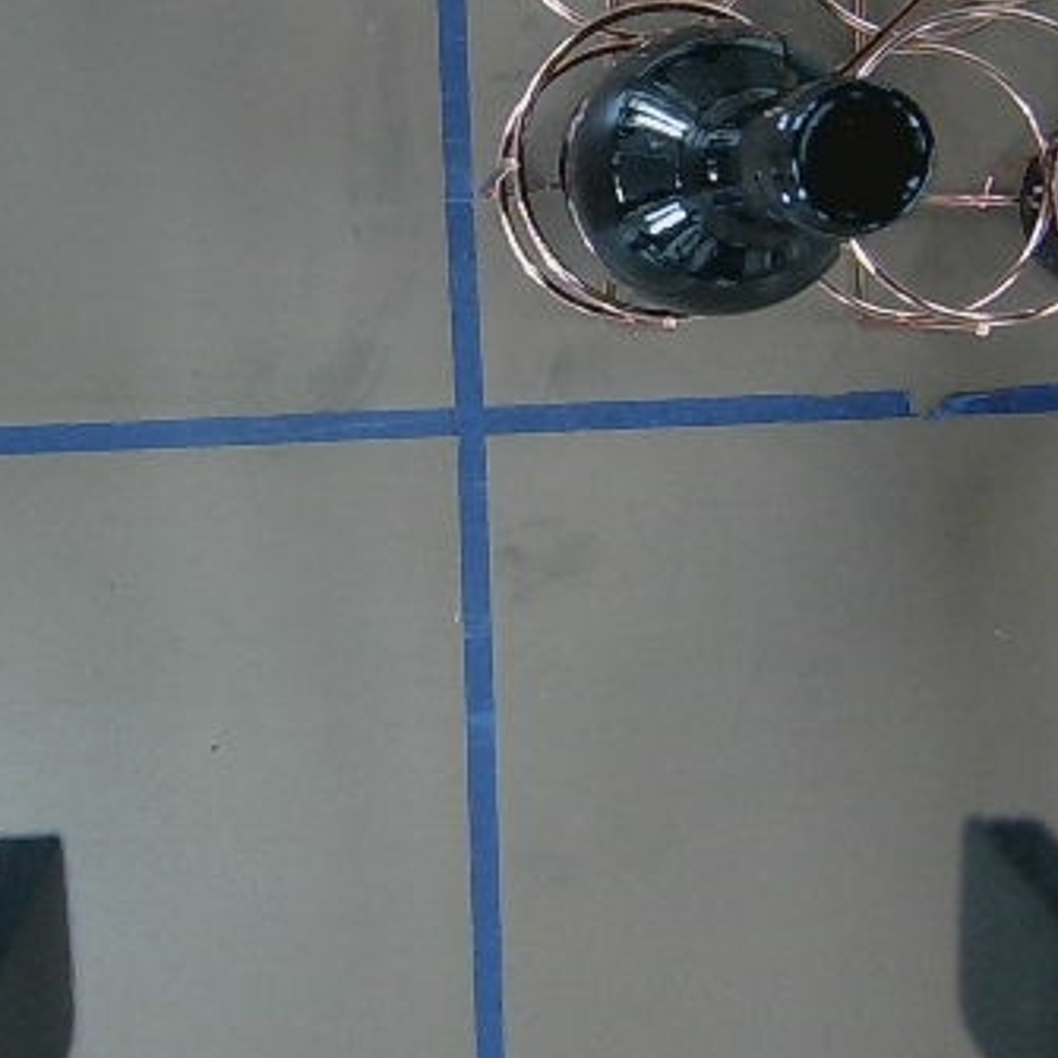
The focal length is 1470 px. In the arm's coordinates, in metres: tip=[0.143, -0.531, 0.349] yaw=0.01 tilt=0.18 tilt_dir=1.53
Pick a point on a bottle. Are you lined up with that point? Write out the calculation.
Bottle: at (721, 162)
Going straight down, the gripper lands at: (426, 558)
Error right in the picture: about 0.061 m
Error up in the picture: about 0.100 m
Picture right, in the arm's axes = (cos(yaw), sin(yaw)) = (cos(0.01), sin(0.01)) = (1.000, 0.010)
Picture up, in the arm's axes = (-sin(yaw), cos(yaw)) = (-0.010, 1.000)
Move = error right * picture right + error up * picture up = 0.061 * (1.000, 0.010) + 0.100 * (-0.010, 1.000) = (0.060, 0.101) m
New position = tip + move = (0.143, -0.531) + (0.060, 0.101) = (0.203, -0.430) m
Length of the move = sqrt(0.060^2 + 0.101^2) = 0.117 m
Lined up (within 0.02 m)? 0.117 >= 0.02, so no
